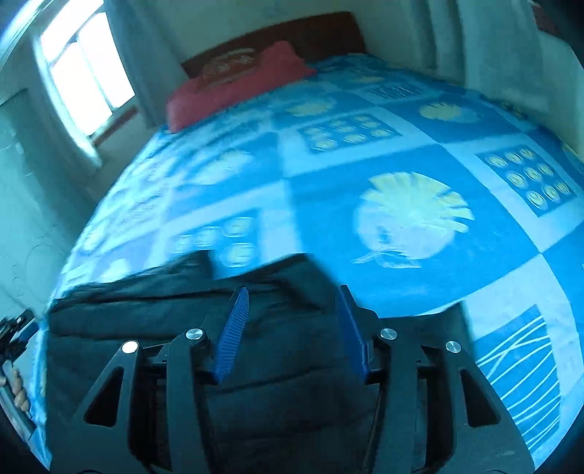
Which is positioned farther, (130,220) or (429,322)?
(130,220)

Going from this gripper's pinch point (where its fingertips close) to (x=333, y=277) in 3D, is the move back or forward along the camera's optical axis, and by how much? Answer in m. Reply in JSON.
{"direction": "forward", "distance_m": 0.062}

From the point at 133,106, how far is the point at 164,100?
1.151 ft

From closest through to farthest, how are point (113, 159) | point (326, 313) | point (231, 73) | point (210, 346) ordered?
point (210, 346) → point (326, 313) → point (231, 73) → point (113, 159)

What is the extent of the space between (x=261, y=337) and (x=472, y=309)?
171mm

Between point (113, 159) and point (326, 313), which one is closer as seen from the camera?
point (326, 313)

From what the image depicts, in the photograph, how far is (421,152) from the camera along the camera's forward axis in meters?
0.264

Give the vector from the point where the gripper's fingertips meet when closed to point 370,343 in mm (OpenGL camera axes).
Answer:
(26, -1, 61)

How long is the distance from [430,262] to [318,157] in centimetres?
22.5

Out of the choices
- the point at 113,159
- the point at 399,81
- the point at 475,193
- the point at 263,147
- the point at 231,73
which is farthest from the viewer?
the point at 113,159

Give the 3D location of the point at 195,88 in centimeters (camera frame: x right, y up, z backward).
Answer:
(-50.4, 76.8, -89.2)

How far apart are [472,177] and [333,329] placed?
250 millimetres

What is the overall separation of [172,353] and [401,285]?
169 mm

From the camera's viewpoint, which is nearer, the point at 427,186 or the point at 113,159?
the point at 427,186

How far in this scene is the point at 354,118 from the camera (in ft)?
1.275

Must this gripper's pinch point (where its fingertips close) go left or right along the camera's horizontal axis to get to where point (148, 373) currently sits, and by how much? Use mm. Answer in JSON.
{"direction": "left", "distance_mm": 52}

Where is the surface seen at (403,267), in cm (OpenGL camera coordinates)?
(9.6, -2.8, -17.5)

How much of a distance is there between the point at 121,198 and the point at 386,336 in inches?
30.94

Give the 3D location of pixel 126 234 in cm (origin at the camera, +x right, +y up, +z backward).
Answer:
(-35.0, 0.2, -37.8)

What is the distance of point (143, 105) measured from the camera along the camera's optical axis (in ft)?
3.369

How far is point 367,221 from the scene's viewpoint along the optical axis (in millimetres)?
220

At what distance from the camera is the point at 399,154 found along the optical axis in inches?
10.84

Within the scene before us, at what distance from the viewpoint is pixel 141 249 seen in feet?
1.044

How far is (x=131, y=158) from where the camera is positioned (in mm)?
1361

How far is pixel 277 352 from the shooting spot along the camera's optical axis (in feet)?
0.479

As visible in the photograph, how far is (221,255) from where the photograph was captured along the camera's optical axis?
0.252 meters

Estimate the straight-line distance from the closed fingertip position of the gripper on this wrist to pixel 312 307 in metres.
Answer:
0.046
